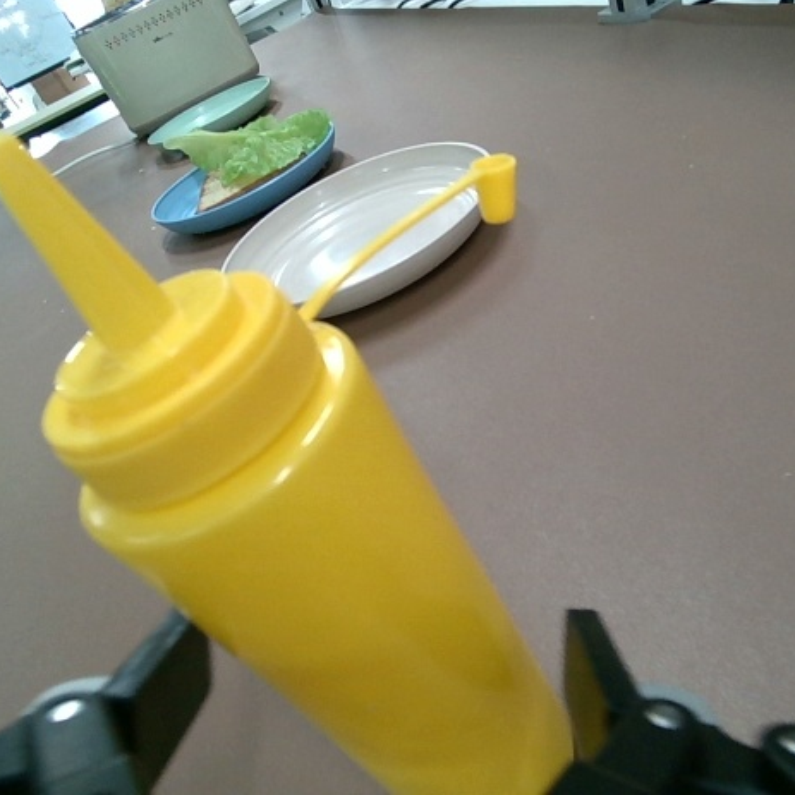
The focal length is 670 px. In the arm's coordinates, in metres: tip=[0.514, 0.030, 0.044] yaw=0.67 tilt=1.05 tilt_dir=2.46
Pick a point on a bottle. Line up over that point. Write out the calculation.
Bottle: at (234, 443)
Spot straight below the gripper: (463, 716)
Gap right in the picture ~ 0.022 m, ignoring height (the point only appears left of the landing spot because of the viewpoint)
Gap up in the picture ~ -0.032 m, ignoring height (the point only appears above the landing spot because of the viewpoint)
Picture right, in the arm's axes = (cos(yaw), sin(yaw)) = (cos(0.67), sin(0.67)) = (0.784, 0.621)
Picture up, in the arm's axes = (-sin(yaw), cos(yaw)) = (-0.621, 0.784)
Move = gap right * picture right + gap up * picture up = 0.022 * (0.784, 0.621) + (-0.032) * (-0.621, 0.784) = (0.037, -0.011) m
Goal = tip + move = (0.514, 0.030) + (0.037, -0.011) = (0.551, 0.019) m
Length of the move = sqrt(0.037**2 + (-0.011)**2) = 0.039 m
Lined up before the move (within 0.02 m)? 0.039 >= 0.02, so no
